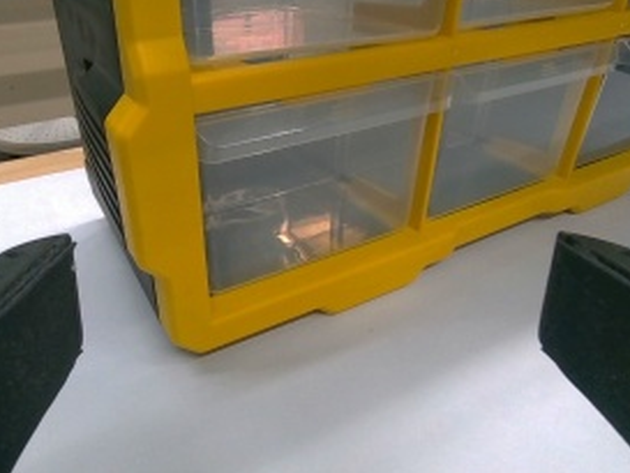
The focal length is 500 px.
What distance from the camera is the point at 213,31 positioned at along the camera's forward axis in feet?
0.516

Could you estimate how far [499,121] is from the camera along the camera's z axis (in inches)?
10.74

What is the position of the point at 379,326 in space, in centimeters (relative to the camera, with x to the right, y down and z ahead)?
(2.9, 4.2, 24.0)

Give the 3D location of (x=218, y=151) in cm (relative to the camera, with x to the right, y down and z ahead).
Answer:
(-3.3, -2.9, 16.5)

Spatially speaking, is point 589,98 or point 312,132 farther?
point 589,98

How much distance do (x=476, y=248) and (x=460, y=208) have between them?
2.8cm

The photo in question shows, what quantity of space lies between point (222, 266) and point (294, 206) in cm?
4.0

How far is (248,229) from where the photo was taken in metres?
0.208

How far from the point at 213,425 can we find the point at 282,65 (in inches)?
5.31

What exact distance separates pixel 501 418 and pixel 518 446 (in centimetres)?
1.2

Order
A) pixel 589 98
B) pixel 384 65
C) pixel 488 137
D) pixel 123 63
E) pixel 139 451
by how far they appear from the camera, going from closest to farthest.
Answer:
pixel 123 63
pixel 139 451
pixel 384 65
pixel 488 137
pixel 589 98

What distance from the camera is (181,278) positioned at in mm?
182

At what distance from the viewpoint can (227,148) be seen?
0.545 feet

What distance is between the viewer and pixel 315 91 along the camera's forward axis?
0.184m

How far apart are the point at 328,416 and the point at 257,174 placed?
9.8 cm

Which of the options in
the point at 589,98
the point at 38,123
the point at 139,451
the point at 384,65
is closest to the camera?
the point at 139,451

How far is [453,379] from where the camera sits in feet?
0.712

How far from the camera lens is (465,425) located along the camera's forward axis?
0.650 feet

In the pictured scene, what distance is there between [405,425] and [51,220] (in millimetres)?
243

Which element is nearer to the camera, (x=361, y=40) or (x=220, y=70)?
(x=220, y=70)

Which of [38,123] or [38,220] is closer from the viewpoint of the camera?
[38,220]

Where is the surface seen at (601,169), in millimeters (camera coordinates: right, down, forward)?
(181, -43, 342)

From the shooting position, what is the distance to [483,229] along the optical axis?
292mm
